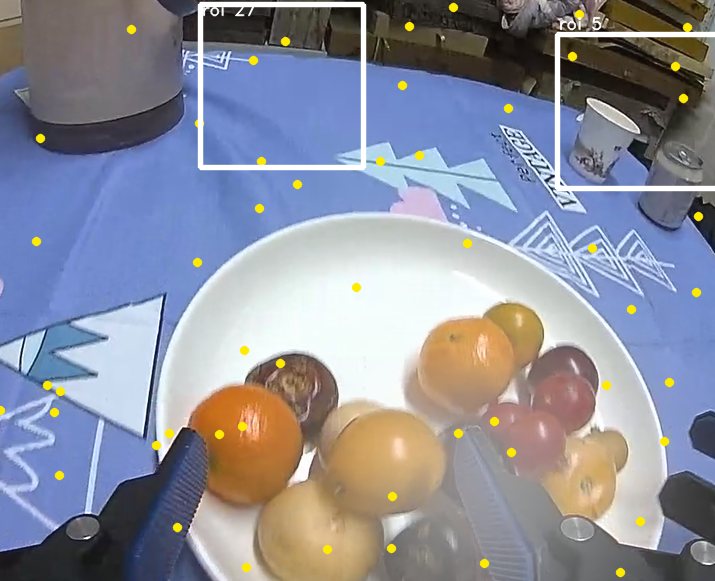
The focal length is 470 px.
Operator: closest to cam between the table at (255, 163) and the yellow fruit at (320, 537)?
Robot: the yellow fruit
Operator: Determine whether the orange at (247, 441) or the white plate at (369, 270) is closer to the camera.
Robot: the orange
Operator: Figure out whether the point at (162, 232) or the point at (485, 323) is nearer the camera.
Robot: the point at (485, 323)
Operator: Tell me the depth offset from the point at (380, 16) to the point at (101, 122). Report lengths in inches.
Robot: -33.9 in
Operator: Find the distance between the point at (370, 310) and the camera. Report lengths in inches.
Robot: 10.6 in
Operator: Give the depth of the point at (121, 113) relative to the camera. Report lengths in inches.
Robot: 13.6 in
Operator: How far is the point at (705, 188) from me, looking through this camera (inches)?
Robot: 54.2 in
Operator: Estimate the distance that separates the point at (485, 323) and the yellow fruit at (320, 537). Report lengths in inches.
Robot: 4.9 in
